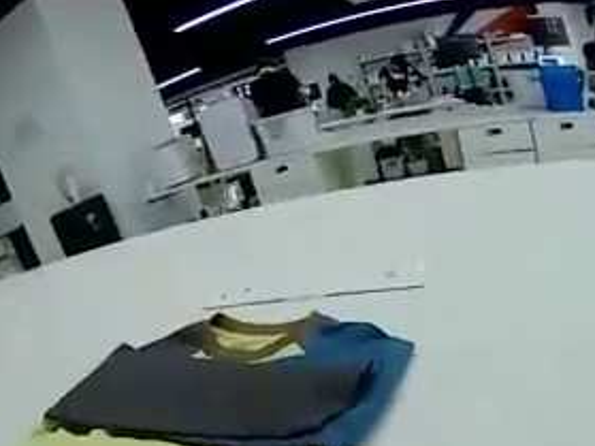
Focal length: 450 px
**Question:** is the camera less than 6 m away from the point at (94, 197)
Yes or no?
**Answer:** yes

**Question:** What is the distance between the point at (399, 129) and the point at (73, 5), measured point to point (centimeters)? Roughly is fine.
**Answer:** Looks like 240 cm.

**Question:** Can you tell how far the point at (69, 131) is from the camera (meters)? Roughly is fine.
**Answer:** The point at (69, 131) sits about 2.70 m away.

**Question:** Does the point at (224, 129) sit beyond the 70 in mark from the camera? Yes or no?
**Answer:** yes

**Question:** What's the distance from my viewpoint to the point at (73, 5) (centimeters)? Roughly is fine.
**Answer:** Around 278 cm.

